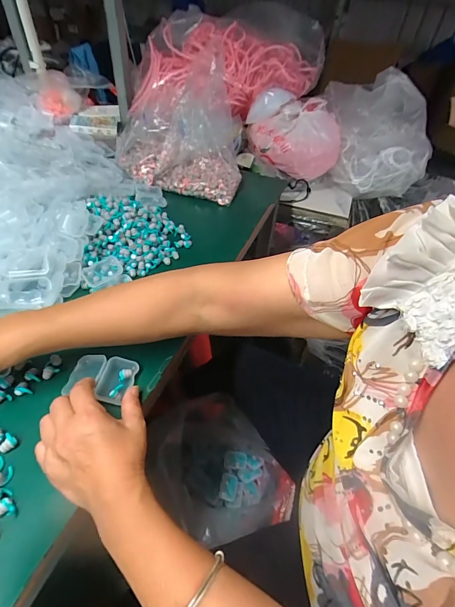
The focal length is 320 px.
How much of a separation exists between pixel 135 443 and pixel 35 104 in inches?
37.42

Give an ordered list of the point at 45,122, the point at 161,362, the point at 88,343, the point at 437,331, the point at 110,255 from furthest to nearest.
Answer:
the point at 45,122
the point at 110,255
the point at 161,362
the point at 88,343
the point at 437,331

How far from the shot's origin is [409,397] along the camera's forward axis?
24.3 centimetres

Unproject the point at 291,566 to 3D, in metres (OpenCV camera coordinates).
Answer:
(0.083, 0.339, 0.417)

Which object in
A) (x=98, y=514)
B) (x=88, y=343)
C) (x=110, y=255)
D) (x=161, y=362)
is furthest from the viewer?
(x=110, y=255)

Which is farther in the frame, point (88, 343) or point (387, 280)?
point (88, 343)

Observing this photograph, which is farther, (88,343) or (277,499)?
(277,499)

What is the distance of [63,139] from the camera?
2.625 ft

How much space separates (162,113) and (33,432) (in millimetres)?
745

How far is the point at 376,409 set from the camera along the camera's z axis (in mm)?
279

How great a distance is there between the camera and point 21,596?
247 millimetres

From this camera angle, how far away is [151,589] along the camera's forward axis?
230mm

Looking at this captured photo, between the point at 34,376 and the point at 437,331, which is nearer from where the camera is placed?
the point at 437,331

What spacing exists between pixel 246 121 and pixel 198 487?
95.7cm

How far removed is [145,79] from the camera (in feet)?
2.75

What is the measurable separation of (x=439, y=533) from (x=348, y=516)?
0.403 ft

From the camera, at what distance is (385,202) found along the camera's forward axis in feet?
2.93

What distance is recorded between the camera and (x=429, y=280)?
22.3 centimetres

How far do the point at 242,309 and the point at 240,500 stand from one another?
0.59 m

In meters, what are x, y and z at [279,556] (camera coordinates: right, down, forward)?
(0.070, 0.338, 0.432)

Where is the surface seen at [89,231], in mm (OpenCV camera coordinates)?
(-226, -117, 528)

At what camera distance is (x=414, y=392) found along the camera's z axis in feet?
0.79

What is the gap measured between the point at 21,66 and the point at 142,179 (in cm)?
62.3
